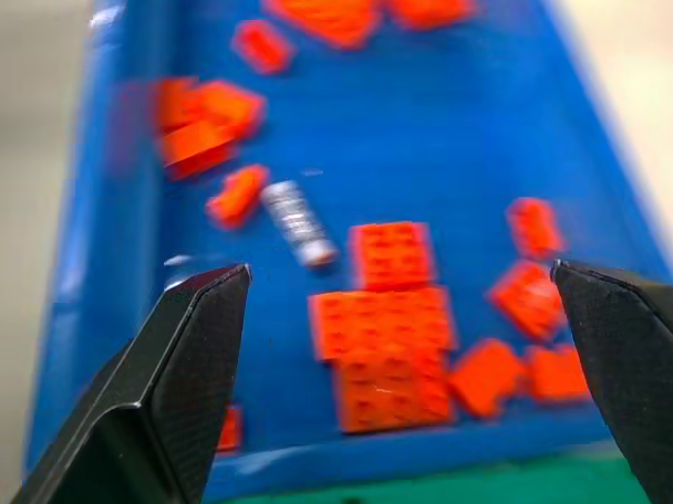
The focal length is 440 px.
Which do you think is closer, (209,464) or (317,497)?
(209,464)

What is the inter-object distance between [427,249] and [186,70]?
176 millimetres

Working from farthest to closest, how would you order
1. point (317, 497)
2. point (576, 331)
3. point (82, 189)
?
point (82, 189) → point (317, 497) → point (576, 331)

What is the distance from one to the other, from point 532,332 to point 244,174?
16.5cm

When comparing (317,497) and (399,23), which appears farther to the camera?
(399,23)

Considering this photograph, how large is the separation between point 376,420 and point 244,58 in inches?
8.78

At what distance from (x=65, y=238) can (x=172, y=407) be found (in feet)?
0.42

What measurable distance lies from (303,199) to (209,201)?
0.159 ft

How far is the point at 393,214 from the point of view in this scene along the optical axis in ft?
0.78

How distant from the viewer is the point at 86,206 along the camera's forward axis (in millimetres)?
167

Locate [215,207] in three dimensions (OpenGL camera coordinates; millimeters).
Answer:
(-60, 22, -218)

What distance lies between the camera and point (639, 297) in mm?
72

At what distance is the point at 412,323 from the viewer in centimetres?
20.1

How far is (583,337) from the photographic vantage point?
90 mm

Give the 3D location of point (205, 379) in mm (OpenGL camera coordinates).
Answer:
(-22, -21, -73)

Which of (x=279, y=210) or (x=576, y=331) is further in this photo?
(x=279, y=210)

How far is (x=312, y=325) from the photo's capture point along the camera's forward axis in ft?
0.68

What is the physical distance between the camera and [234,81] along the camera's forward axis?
0.854 ft

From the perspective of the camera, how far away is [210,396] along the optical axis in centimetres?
7.4

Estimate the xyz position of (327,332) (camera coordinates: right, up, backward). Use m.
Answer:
(-0.004, -0.036, -0.195)

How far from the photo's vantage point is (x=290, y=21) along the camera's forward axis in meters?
0.29

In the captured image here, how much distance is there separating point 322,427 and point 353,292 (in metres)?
0.06

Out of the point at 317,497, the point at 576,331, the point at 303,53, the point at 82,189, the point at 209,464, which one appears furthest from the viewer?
the point at 303,53
